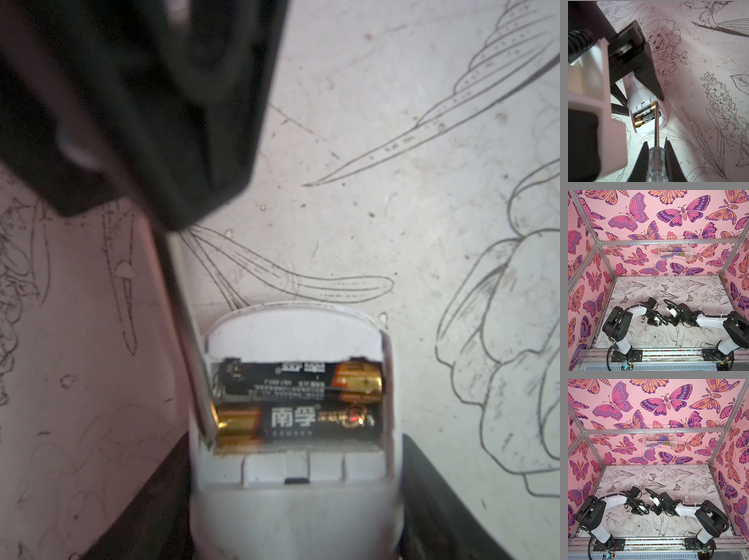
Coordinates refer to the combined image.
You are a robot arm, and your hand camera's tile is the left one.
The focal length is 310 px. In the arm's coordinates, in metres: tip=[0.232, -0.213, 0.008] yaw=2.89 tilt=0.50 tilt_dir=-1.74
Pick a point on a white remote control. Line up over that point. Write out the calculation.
White remote control: at (291, 514)
Spot straight below the gripper: (293, 456)
Error right in the image ≈ 0.000 m
Error up in the image ≈ -0.006 m
Image right, in the arm's axes = (cos(yaw), sin(yaw)) = (cos(2.89), sin(2.89)) = (-0.969, 0.249)
Image up, in the arm's axes = (-sin(yaw), cos(yaw)) = (-0.249, -0.969)
Move = error right · image right + error up · image up = 0.000 · (-0.969, 0.249) + (-0.006) · (-0.249, -0.969) = (0.001, 0.006) m
Target = tip + move = (0.232, -0.213) + (0.001, 0.006) = (0.233, -0.207) m
Distance to move = √(0.001² + 0.006²) = 0.006 m
Lined up before the move (within 0.02 m)? 0.006 < 0.02, so yes
